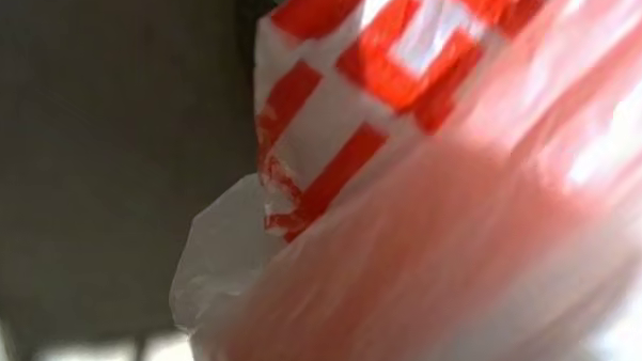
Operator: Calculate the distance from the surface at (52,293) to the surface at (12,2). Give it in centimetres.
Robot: 15.4 centimetres
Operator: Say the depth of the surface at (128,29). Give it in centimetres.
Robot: 37.9 centimetres
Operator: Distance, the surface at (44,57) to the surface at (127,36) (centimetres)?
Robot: 4.2 centimetres
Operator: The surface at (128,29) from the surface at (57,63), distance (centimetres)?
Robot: 4.0 centimetres
